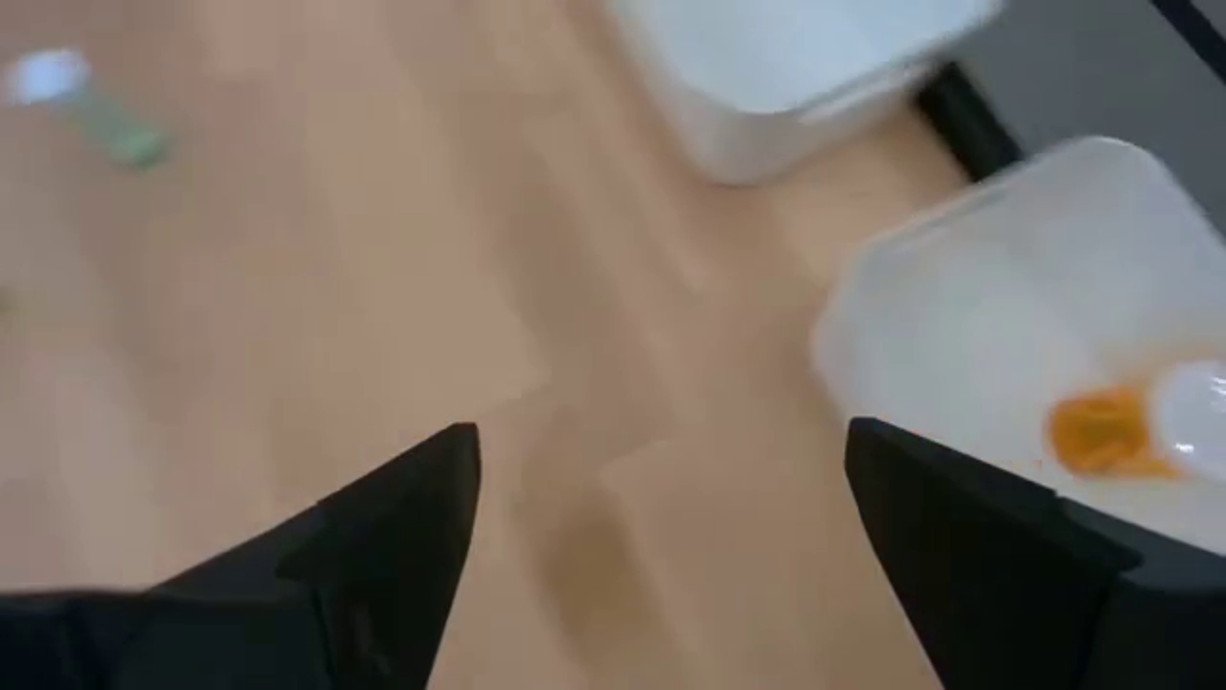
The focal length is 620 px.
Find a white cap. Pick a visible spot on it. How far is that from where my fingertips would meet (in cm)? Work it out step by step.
Where the fingertips would meet: at (671, 453), depth ≈ 10.9 cm
White cap: at (1190, 391), depth ≈ 23.5 cm
Forward = object depth - fingertip depth = 23.5 - 10.9 = 12.6 cm
Right of the fingertips ≈ 21.0 cm
Down from the fingertips ≈ -0.1 cm
Distance = sqrt(forward^2 + right^2 + down^2) = sqrt(12.6^2 + 21.0^2 + (-0.1)^2) = 24.5 cm
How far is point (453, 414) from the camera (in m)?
0.30
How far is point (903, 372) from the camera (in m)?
0.30
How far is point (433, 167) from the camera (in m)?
0.33
